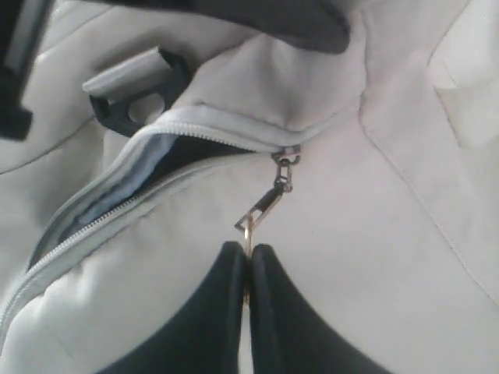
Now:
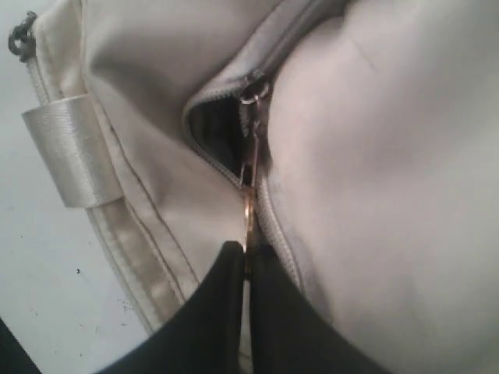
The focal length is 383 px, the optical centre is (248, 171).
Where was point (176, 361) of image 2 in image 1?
on the gripper
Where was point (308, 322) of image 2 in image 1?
on the gripper
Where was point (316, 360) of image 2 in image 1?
on the gripper
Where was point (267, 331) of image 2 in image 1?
on the gripper
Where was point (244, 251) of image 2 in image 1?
on the gripper
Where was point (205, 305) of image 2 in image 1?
on the gripper
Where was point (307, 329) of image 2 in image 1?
on the gripper
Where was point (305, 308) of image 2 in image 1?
on the gripper
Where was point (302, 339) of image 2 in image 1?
on the gripper
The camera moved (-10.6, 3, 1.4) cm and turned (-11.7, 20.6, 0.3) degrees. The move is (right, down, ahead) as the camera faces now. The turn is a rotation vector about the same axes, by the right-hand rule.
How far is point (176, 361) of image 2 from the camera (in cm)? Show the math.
In image 1: it moves with the camera, so can't triangulate
Estimated depth ≈ 6.0 cm
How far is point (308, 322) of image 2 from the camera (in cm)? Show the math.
In image 1: it moves with the camera, so can't triangulate
Estimated depth ≈ 7.7 cm
